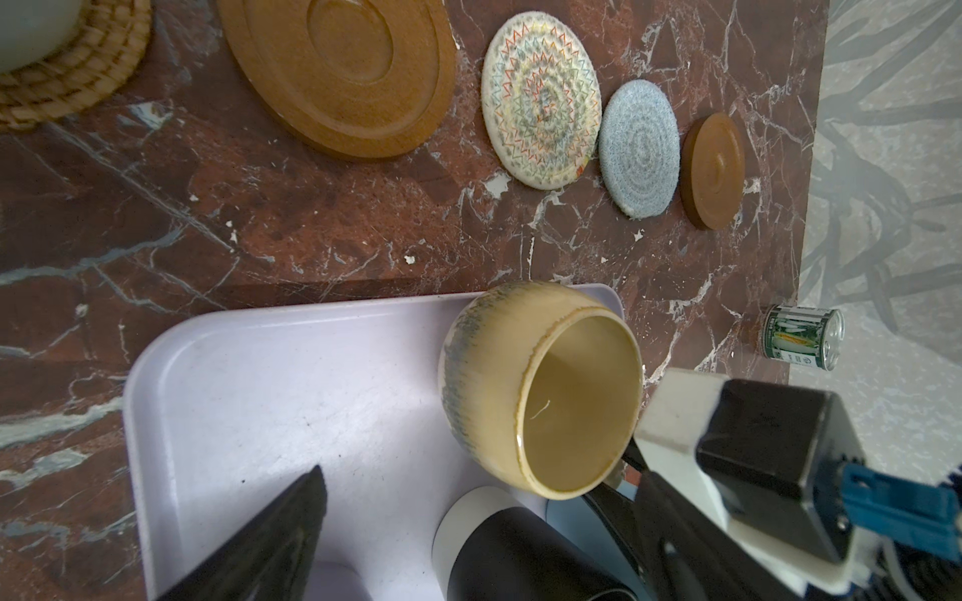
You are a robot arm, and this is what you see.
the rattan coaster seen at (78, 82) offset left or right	14.8 centimeters left
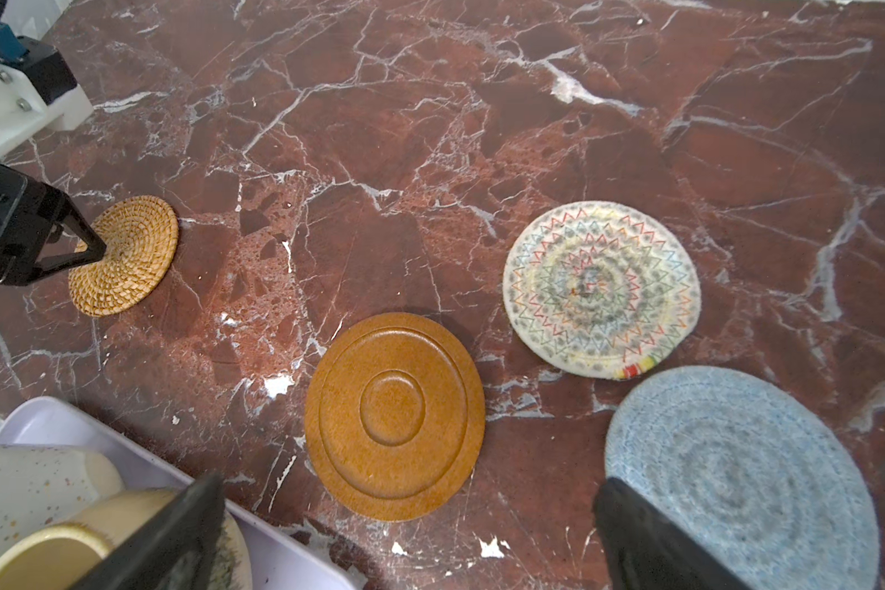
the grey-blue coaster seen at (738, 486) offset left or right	15.8 centimeters right
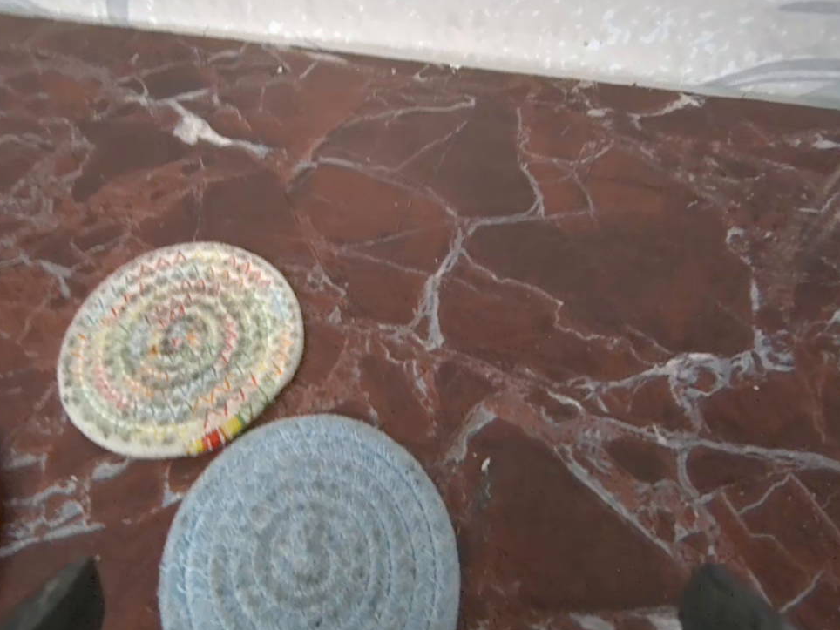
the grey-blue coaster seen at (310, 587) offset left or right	2.7 centimeters left
